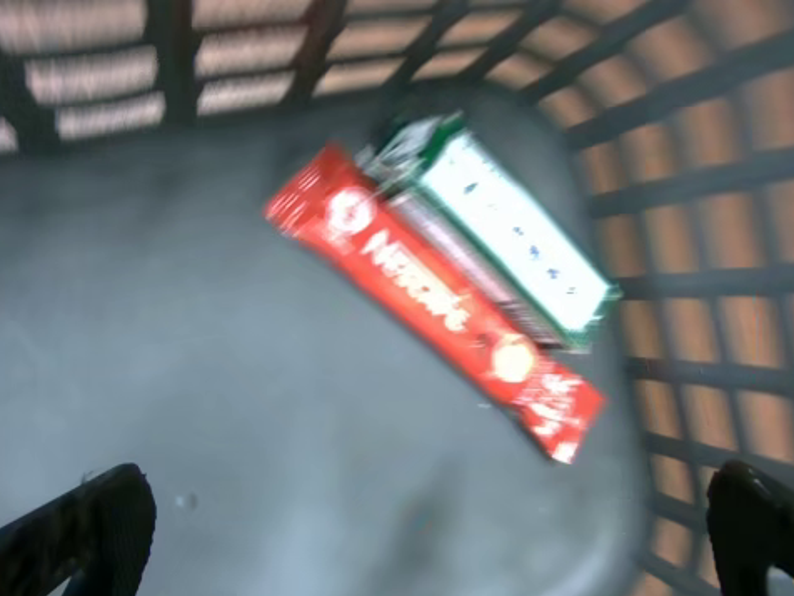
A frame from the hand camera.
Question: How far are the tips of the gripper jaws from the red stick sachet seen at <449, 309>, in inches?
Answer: approximately 4.4 inches

